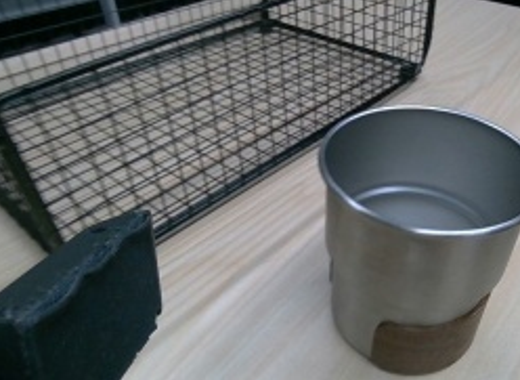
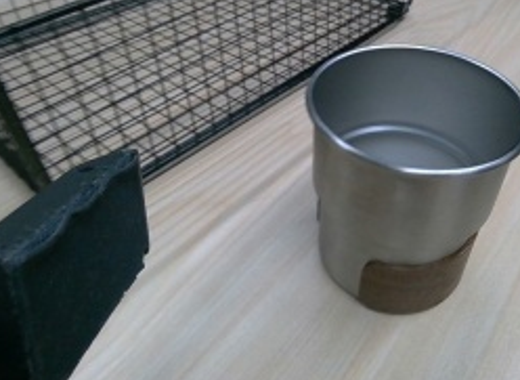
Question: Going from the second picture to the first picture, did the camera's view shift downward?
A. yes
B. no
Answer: B

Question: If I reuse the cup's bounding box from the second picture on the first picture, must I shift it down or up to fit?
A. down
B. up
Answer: A

